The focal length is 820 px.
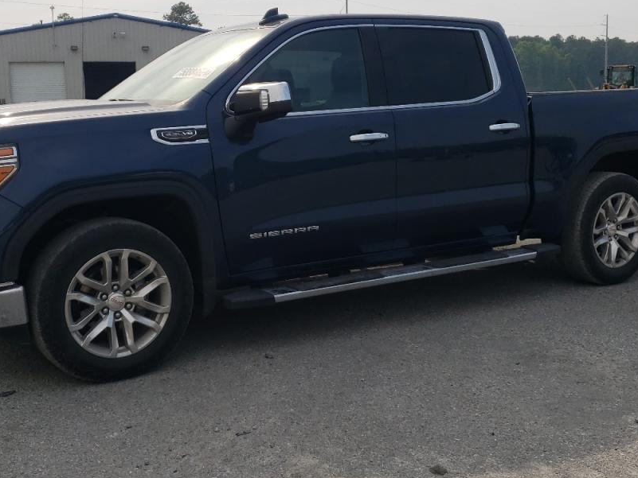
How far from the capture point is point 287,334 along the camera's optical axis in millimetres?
5265

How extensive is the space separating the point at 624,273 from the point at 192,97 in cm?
359

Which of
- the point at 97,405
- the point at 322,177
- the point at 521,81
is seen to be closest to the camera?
the point at 97,405

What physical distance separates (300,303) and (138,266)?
1.79 metres

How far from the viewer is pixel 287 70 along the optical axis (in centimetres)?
499

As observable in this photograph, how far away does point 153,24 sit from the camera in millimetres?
38930

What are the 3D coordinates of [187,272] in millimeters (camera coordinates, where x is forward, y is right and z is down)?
(4535, -728, 185)

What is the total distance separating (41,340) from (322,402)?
1.47m

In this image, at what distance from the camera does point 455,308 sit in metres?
5.77

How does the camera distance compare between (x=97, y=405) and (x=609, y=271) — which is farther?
(x=609, y=271)

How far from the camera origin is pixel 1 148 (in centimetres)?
405

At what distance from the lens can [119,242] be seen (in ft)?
14.1

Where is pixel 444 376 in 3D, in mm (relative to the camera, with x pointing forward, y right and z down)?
(4446, 664, 734)

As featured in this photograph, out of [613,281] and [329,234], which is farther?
[613,281]

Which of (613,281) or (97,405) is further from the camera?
(613,281)

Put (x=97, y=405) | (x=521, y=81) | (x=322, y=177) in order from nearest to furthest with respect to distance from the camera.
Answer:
(x=97, y=405), (x=322, y=177), (x=521, y=81)

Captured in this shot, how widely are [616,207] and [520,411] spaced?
284cm

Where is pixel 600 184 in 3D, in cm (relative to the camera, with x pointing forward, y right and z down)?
(612, 205, -40)

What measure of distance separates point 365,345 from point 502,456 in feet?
5.23

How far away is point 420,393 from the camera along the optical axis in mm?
4212

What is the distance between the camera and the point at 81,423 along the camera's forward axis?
3.87 meters

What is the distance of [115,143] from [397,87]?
76.8 inches

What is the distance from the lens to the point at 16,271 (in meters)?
4.14
